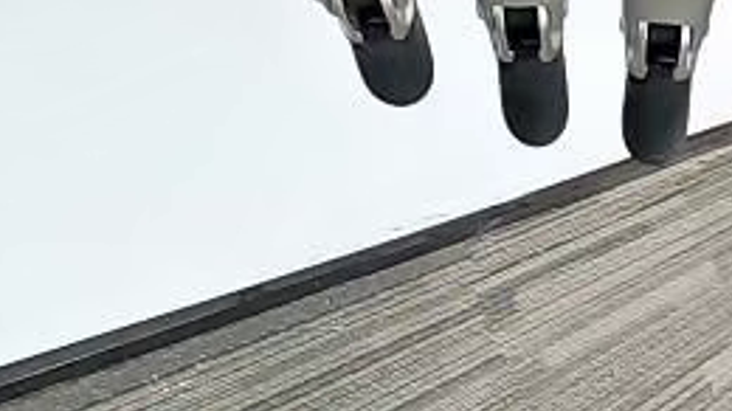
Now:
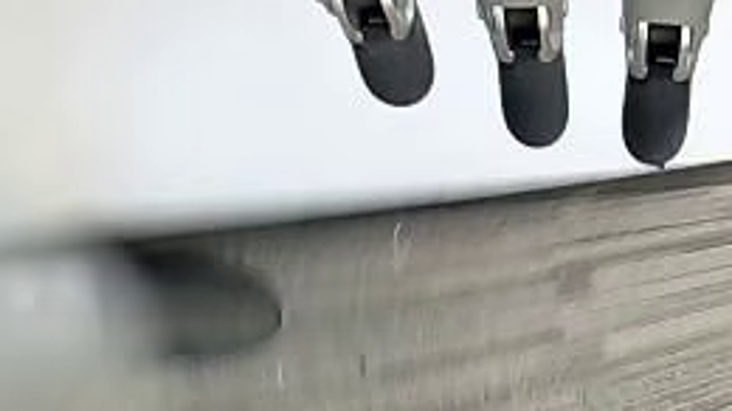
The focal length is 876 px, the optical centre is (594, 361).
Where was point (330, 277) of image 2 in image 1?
[279, 362]
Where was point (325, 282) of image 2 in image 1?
[274, 368]
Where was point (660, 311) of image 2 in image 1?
[582, 317]
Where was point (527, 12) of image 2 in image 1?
on the gripper
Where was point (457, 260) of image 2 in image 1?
[389, 317]
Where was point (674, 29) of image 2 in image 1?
on the gripper
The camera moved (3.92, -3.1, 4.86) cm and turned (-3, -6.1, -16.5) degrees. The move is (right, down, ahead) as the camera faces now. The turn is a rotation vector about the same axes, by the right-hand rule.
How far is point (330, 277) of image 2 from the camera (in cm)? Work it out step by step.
Match in image 1: (279, 362)
Lens distortion: small
Corrected for the turn = (279, 362) rotated by (3, 6.1, 16.5) degrees = (397, 243)
Disparity in x = 397 - 330 = 67 px
Pixels from centre = 397 - 594 = -197 px
Depth = (focal length · move right - pixels from centre · move ahead) / disparity = (876 · 3.92 - (-197) · 4.86) / 67 = (3433.92 - (-957.42)) / 67 = 4391.34 / 67 = 65.5 cm
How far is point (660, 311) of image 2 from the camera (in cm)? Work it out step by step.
Match in image 1: (582, 317)
Lens distortion: small
Corrected for the turn = (582, 317) rotated by (3, 6.1, 16.5) degrees = (694, 283)
Disparity in x = 694 - 660 = 34 px
Pixels from centre = 694 - 594 = 100 px
Depth = (focal length · move right - pixels from centre · move ahead) / disparity = (876 · 3.92 - 100 · 4.86) / 34 = (3433.92 - 486) / 34 = 2947.92 / 34 = 86.7 cm
